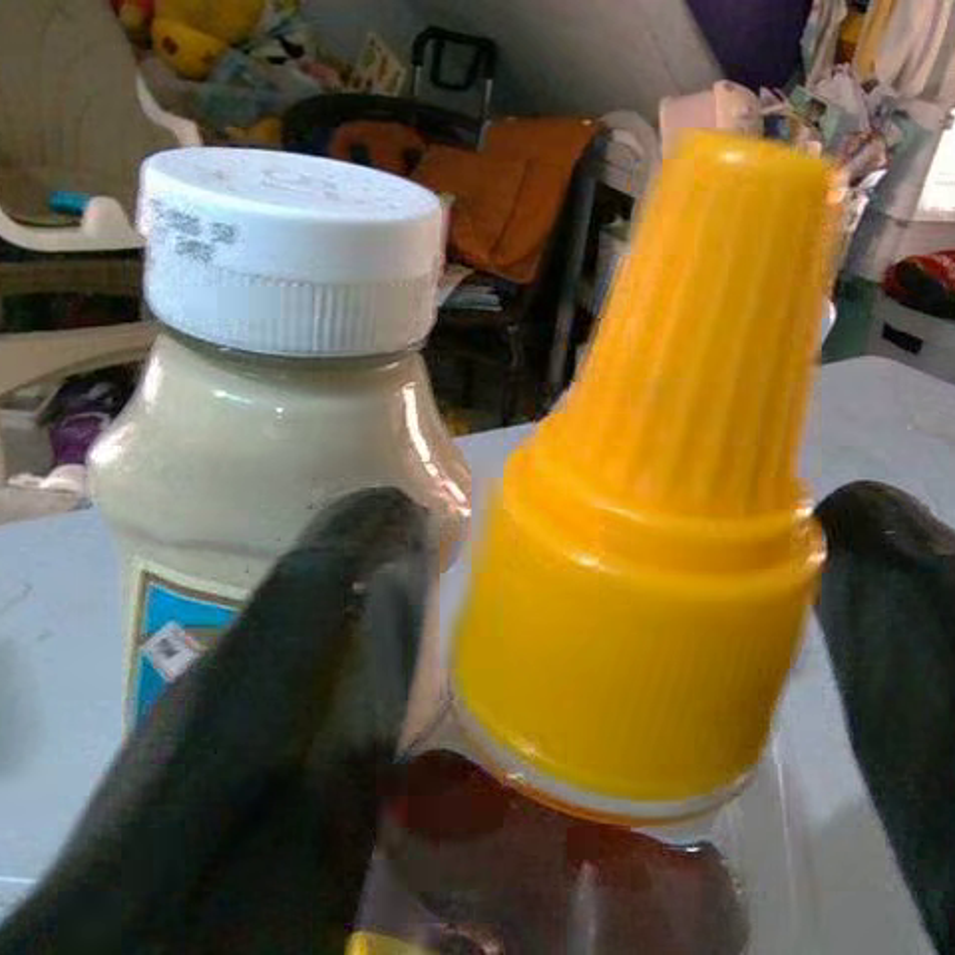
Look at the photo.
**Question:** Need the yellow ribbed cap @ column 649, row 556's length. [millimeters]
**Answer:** 54 mm

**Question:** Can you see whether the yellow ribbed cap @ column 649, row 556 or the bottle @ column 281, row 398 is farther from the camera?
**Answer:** The bottle

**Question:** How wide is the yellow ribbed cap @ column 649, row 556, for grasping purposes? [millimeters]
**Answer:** 24 mm

